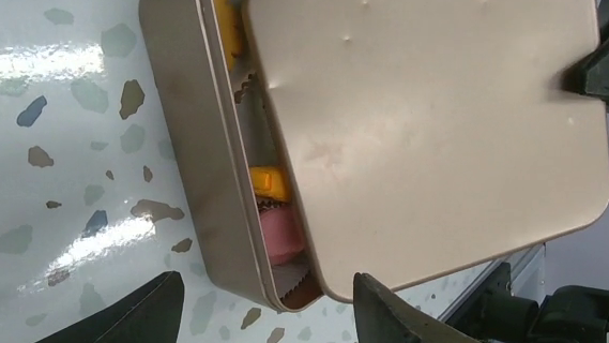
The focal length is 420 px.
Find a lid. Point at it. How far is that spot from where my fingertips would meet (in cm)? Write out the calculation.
Where the fingertips would meet: at (266, 280), depth ≈ 14.8 cm
Lid: at (440, 154), depth ≈ 22.4 cm
Ahead = object depth − fingertip depth = 22.4 − 14.8 = 7.6 cm
Right of the fingertips ≈ 8.9 cm
Down from the fingertips ≈ -5.5 cm
Total distance = √(ahead² + right² + down²) = √(7.6² + 8.9² + (-5.5)²) = 12.9 cm
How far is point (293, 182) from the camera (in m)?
0.216
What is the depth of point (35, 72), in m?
0.180
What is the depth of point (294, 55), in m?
0.206
